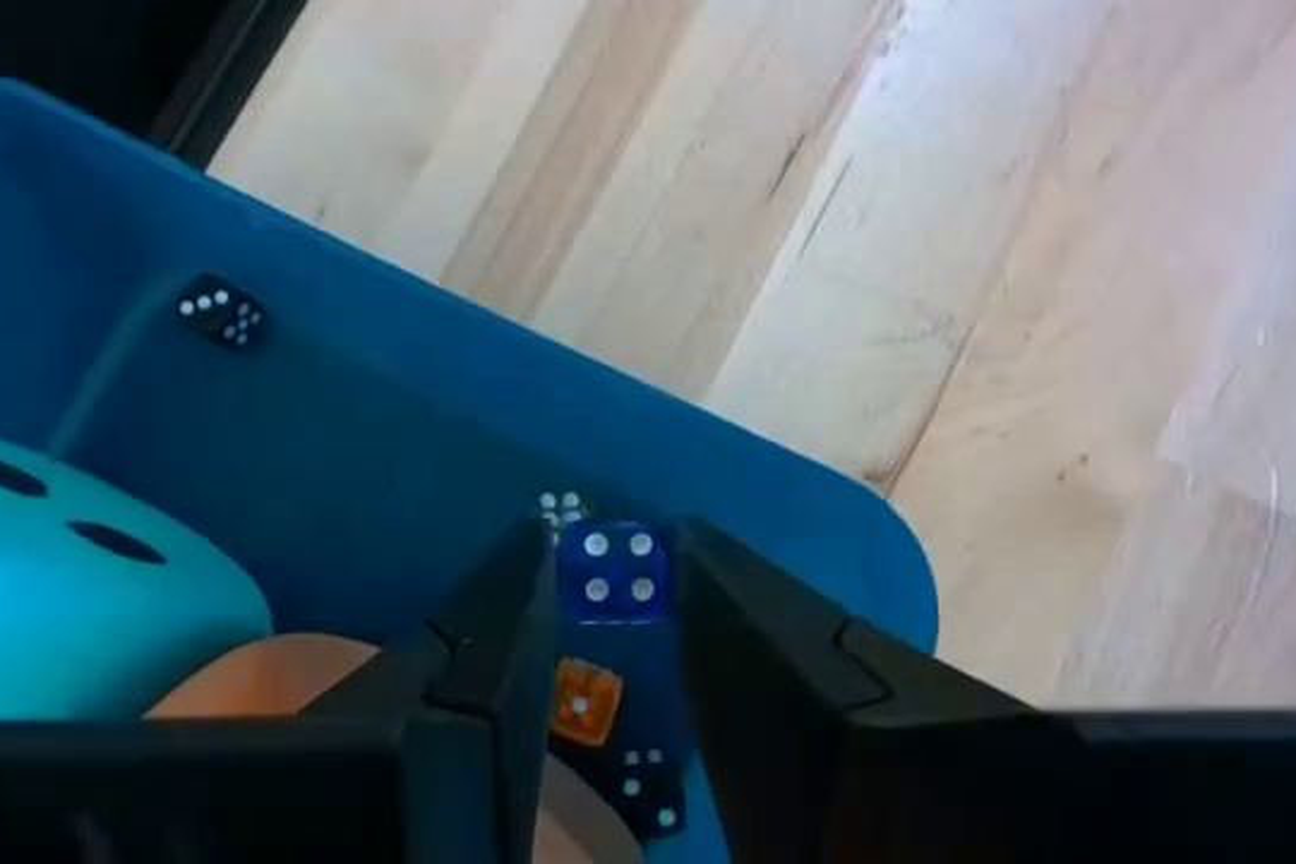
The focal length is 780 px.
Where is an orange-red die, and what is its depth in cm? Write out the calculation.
Position in the image: (589, 687)
Edge pixels: (575, 739), (594, 665)
Span in pixels = √((594 - 575)² + (739 - 665)²) = 76 px
Real span ≈ 1.4 cm
Depth = focal length × real span / span in pixels = 780 × 1.4 / 76 = 14.4 cm
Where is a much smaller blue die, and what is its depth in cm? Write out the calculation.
Position in the image: (610, 565)
Edge pixels: (615, 522), (615, 622)
Span in pixels = 622 - 522 = 100 px
Real span ≈ 1.3 cm
Depth = focal length × real span / span in pixels = 780 × 1.3 / 100 = 10.1 cm
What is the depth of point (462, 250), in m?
0.190
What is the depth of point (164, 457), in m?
0.188
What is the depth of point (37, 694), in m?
0.106
